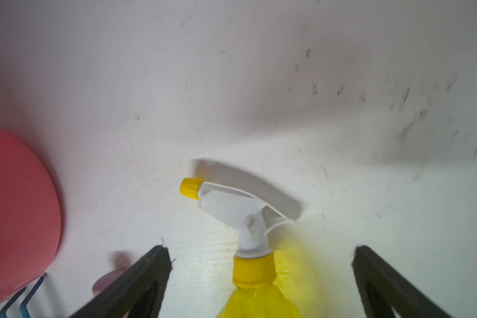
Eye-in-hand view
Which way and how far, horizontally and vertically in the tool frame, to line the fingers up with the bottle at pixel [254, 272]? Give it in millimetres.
Left 6 mm and down 40 mm
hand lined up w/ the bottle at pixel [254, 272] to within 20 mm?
Nope
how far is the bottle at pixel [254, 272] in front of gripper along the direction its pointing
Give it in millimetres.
17 mm
